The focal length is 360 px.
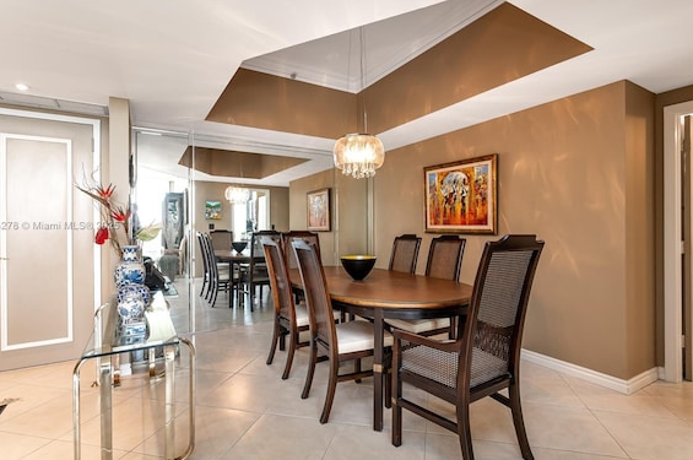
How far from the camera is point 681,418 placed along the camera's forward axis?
86.6 inches

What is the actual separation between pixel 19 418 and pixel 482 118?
431cm

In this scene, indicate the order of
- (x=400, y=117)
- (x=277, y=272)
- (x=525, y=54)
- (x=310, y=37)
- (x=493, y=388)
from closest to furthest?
(x=493, y=388)
(x=310, y=37)
(x=525, y=54)
(x=277, y=272)
(x=400, y=117)

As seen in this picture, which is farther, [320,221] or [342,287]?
[320,221]

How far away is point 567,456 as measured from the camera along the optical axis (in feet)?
6.05

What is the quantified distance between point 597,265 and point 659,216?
0.67 m

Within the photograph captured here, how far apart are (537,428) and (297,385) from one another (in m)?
1.63

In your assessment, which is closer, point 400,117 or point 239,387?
point 239,387

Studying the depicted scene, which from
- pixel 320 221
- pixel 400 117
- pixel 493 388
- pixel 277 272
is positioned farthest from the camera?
pixel 320 221

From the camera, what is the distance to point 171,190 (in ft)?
13.2

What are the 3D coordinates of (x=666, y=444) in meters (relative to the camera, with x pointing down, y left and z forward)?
(1.19, -1.77, 1.94)

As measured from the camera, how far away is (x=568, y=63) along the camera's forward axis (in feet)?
7.65

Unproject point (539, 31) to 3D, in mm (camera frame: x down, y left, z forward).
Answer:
(-1394, -1352, 2454)

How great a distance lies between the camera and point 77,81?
271 centimetres

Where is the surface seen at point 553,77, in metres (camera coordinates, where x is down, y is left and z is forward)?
(-1.11, -1.51, 2.55)

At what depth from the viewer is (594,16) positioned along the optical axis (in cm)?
181

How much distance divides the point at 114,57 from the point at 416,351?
2.60 meters

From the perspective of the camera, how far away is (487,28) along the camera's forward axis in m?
2.95

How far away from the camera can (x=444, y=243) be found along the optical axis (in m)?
3.24

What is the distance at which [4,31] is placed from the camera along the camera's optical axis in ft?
6.63

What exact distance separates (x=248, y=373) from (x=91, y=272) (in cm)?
183

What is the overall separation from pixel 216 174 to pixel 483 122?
316cm
